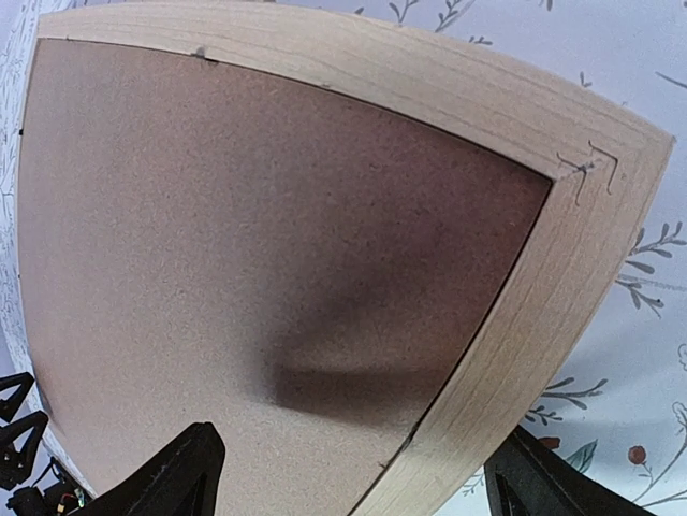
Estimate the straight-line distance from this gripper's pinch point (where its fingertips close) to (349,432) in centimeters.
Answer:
1.4

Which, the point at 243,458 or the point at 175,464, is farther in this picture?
the point at 243,458

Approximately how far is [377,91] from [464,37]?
0.091 feet

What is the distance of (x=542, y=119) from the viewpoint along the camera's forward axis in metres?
0.07

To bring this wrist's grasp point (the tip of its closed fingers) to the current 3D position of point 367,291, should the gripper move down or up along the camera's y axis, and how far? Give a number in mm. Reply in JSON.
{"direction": "up", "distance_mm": 43}

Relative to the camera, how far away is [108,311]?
0.511 ft

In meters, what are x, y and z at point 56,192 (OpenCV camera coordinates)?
(-0.169, -0.037, 0.166)

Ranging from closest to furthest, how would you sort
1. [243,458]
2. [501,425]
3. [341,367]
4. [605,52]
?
[605,52], [501,425], [341,367], [243,458]

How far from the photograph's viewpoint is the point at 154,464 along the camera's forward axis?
0.218ft

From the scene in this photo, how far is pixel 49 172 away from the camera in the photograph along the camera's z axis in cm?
16.6

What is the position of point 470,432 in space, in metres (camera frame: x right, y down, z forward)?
(0.035, 0.049, 0.090)

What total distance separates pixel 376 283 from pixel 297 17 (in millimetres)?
79

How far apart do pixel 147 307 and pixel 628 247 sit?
16.9 centimetres

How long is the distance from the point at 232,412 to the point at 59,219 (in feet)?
0.50

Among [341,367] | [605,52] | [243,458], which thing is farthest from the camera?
[243,458]

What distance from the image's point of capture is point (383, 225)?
0.311 feet

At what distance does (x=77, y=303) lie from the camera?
0.17 metres

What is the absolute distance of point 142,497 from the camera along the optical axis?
55 millimetres

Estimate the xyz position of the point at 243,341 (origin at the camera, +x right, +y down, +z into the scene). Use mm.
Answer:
(-35, 29, 119)

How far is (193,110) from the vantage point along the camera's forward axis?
113 mm

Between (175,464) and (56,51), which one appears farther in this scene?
(56,51)

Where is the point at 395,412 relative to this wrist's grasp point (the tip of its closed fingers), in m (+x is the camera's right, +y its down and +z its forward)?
(0.013, -0.007, 0.006)

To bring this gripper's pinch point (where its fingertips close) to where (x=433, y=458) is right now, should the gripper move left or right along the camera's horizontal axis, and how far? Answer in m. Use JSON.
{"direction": "right", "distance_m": 0.025}

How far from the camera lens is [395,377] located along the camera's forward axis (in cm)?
9.8

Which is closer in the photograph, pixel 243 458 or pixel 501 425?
pixel 501 425

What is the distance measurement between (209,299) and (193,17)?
0.10 meters

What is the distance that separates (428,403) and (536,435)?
35 millimetres
